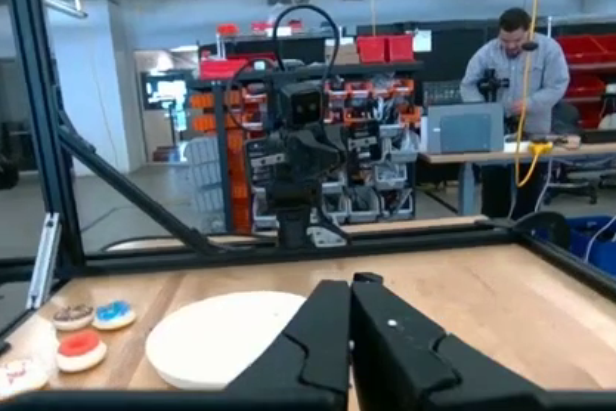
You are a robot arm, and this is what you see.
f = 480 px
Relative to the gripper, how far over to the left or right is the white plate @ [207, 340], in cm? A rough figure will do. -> 11cm to the left, roughly.
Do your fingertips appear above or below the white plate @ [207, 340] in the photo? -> The fingertips appear above the white plate @ [207, 340] in the photo.
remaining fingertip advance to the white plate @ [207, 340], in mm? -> About 339mm along the axis.
